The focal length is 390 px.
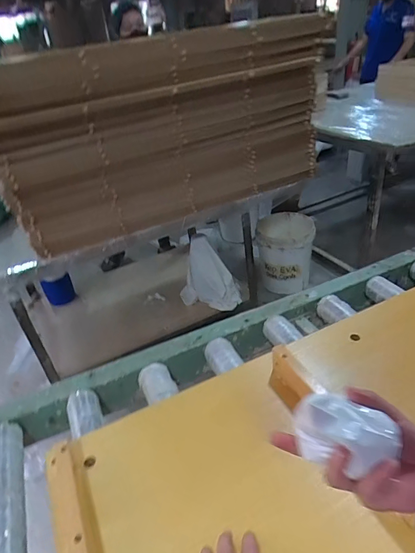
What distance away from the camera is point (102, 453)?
2.060 ft

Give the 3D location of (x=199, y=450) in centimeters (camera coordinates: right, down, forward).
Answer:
(-1.3, 28.5, 63.6)

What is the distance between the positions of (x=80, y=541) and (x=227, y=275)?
4.509ft

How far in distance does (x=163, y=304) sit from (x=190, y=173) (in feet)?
2.528

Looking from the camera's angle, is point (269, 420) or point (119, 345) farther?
point (119, 345)

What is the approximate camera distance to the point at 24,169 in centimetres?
106.5

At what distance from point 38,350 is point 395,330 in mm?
1198

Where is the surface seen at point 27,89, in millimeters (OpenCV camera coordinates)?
(-473, -492, 1025)

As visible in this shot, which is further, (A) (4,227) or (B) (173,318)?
(B) (173,318)

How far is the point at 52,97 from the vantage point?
1.045m

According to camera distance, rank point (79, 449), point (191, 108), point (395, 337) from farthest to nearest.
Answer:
point (191, 108), point (395, 337), point (79, 449)

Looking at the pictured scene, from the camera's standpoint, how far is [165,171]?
1275 millimetres

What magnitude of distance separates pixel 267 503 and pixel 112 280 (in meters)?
1.593

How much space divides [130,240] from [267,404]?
85.3 cm

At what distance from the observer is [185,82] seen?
3.606 ft

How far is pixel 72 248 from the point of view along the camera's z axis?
1.272 metres

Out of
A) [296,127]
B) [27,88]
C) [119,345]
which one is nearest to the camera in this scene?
[27,88]

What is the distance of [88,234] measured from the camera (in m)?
1.275

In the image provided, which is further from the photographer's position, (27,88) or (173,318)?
(173,318)

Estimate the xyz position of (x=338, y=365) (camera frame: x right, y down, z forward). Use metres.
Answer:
(0.242, 0.164, 0.716)

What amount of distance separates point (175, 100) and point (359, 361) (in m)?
0.851

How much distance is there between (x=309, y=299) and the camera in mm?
938

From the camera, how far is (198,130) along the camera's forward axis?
1220 millimetres
